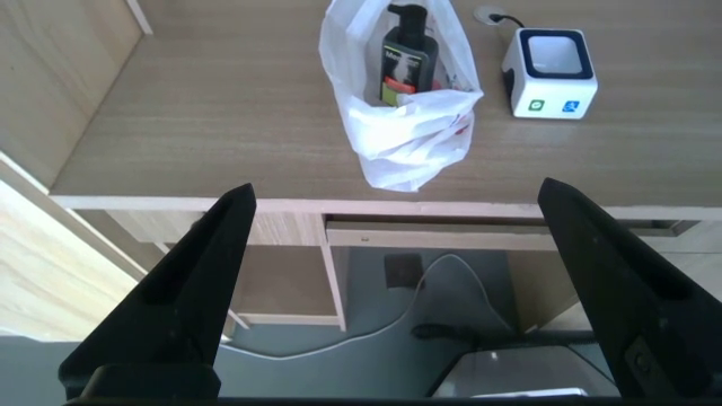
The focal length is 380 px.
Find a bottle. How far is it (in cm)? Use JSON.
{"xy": [410, 50], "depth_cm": 42.4}
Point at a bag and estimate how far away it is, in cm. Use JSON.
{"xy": [410, 139], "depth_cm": 38.0}
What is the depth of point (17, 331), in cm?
93.8
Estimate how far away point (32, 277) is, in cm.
62.0
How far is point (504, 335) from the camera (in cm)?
101.7
